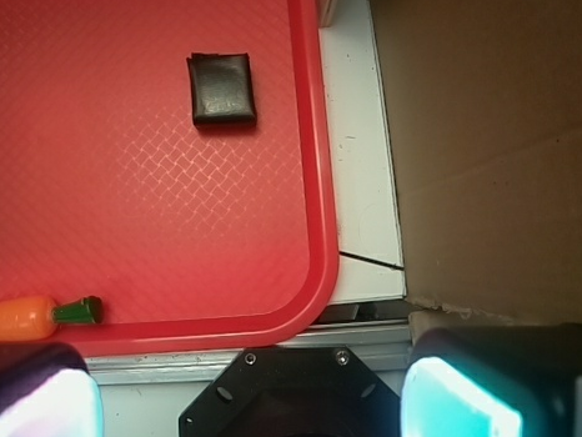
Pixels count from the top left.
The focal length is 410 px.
[request] Estimate, in the real 3D scene, the distance from the spot at x=310, y=355 to the black block at x=221, y=86. Report lengths in mm. Just the number.
[reply] 200
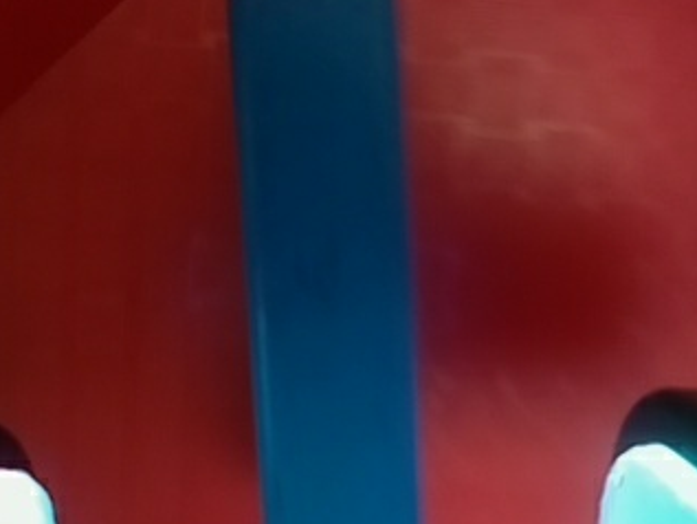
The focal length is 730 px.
[request] Estimate, in the real 3D scene, the distance from the blue block at x=324, y=293 to the spot at x=91, y=42. Report lengths in mm. Just the number.
[reply] 55
